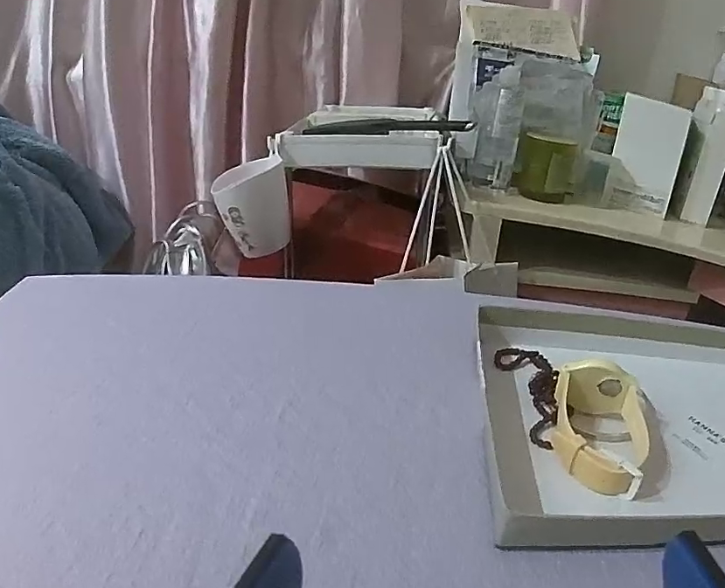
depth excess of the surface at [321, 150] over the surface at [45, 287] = 19 cm
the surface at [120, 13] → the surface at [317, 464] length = 106 cm
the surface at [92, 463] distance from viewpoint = 27 cm
